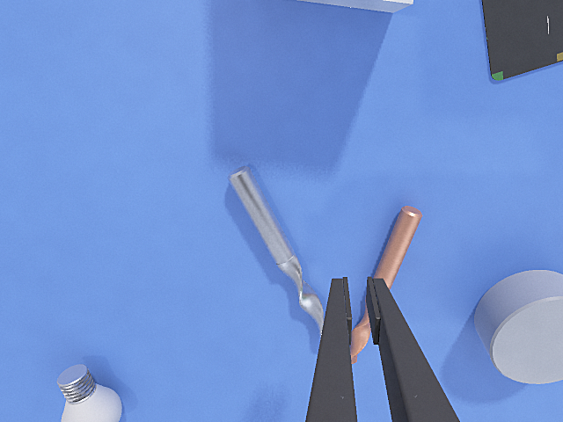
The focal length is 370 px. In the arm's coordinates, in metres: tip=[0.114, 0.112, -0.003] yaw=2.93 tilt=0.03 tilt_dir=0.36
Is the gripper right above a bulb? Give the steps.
Bulb: at (87, 397)
Spot straight below the gripper: (347, 201)
Error right in the picture ~ -0.132 m
Error up in the picture ~ -0.105 m
Picture right, in the arm's axes = (cos(yaw), sin(yaw)) = (cos(2.93), sin(2.93)) = (-0.978, 0.210)
Picture up, in the arm's axes = (-sin(yaw), cos(yaw)) = (-0.210, -0.978)
Move = error right * picture right + error up * picture up = -0.132 * (-0.978, 0.210) + (-0.105) * (-0.210, -0.978) = (0.151, 0.075) m
Goal = tip + move = (0.114, 0.112) + (0.151, 0.075) = (0.265, 0.187) m
Length of the move = sqrt(0.151**2 + 0.075**2) = 0.169 m
Lined up (within 0.02 m)? 0.169 >= 0.02, so no
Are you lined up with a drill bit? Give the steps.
Drill bit: at (274, 239)
Spot straight below the gripper: (347, 201)
Error right in the picture ~ -0.031 m
Error up in the picture ~ -0.014 m
Picture right, in the arm's axes = (cos(yaw), sin(yaw)) = (cos(2.93), sin(2.93)) = (-0.978, 0.210)
Picture up, in the arm's axes = (-sin(yaw), cos(yaw)) = (-0.210, -0.978)
Move = error right * picture right + error up * picture up = -0.031 * (-0.978, 0.210) + (-0.014) * (-0.210, -0.978) = (0.033, 0.007) m
Goal = tip + move = (0.114, 0.112) + (0.033, 0.007) = (0.147, 0.119) m
Length of the move = sqrt(0.033**2 + 0.007**2) = 0.034 m
Lined up (within 0.02 m)? 0.034 >= 0.02, so no
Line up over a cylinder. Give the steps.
Cylinder: at (540, 327)
Spot straight below the gripper: (347, 201)
Error right in the picture ~ 0.086 m
Error up in the picture ~ -0.050 m
Picture right, in the arm's axes = (cos(yaw), sin(yaw)) = (cos(2.93), sin(2.93)) = (-0.978, 0.210)
Picture up, in the arm's axes = (-sin(yaw), cos(yaw)) = (-0.210, -0.978)
Move = error right * picture right + error up * picture up = 0.086 * (-0.978, 0.210) + (-0.050) * (-0.210, -0.978) = (-0.074, 0.067) m
Goal = tip + move = (0.114, 0.112) + (-0.074, 0.067) = (0.040, 0.179) m
Length of the move = sqrt((-0.074)**2 + 0.067**2) = 0.100 m
Lined up to begin with (within 0.02 m)? 0.100 >= 0.02, so no
